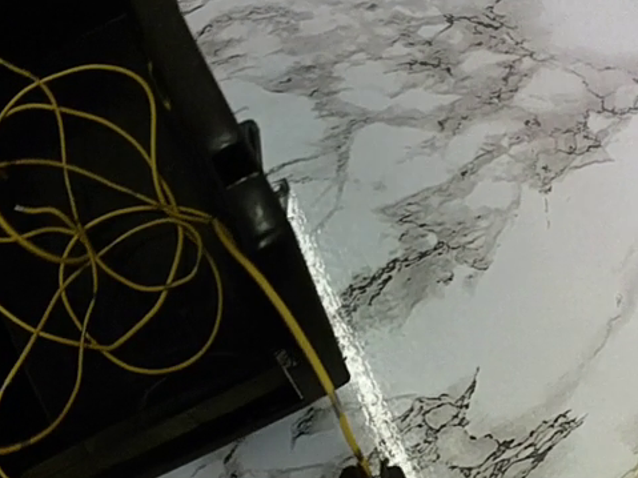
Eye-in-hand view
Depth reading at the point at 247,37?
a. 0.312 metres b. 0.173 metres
b
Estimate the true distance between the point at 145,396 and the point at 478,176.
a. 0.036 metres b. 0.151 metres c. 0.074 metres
b
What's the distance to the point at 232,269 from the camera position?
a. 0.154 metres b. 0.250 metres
a
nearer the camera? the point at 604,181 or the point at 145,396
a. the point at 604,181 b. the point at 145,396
b
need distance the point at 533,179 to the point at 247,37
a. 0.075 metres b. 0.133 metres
b
